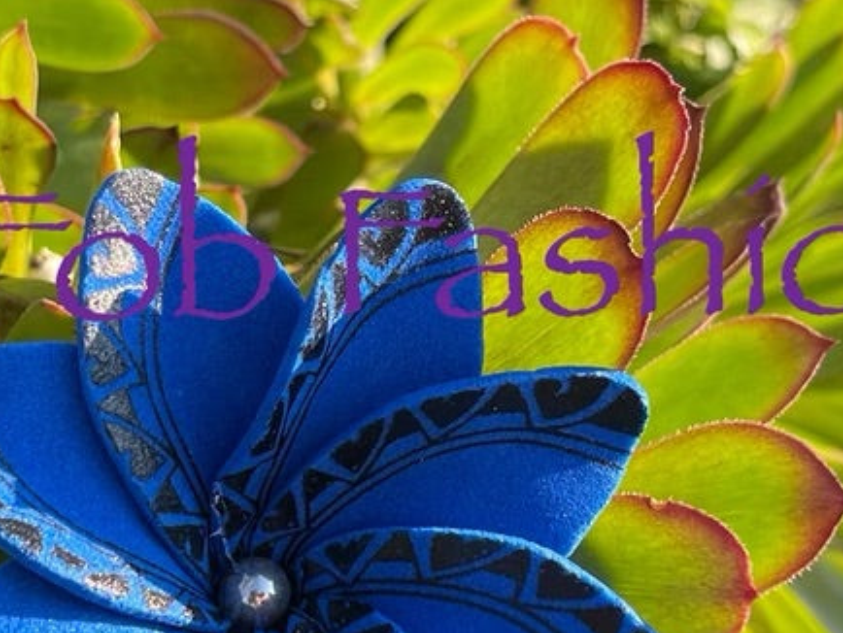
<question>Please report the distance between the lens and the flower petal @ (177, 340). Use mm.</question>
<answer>345</answer>
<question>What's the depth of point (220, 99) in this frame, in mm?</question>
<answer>467</answer>
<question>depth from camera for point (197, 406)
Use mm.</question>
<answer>347</answer>
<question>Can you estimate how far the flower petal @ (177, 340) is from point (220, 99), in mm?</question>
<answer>129</answer>
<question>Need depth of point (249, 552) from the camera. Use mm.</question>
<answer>349</answer>
